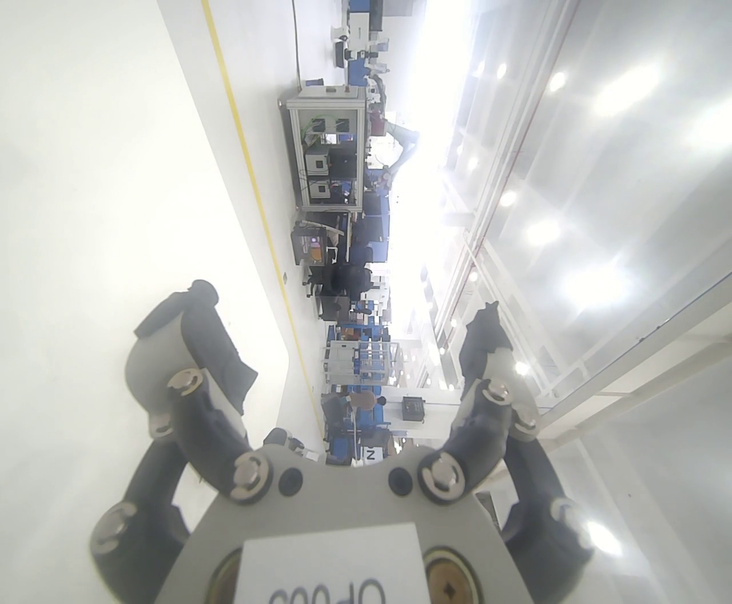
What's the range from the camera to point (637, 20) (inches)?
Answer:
~111.7 in
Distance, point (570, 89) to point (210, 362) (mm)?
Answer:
~5730 mm
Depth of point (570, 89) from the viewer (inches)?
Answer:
~145.6 in
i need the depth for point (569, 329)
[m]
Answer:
~3.981 m
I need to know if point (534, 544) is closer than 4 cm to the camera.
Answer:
nope
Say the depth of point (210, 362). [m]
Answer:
~0.094 m
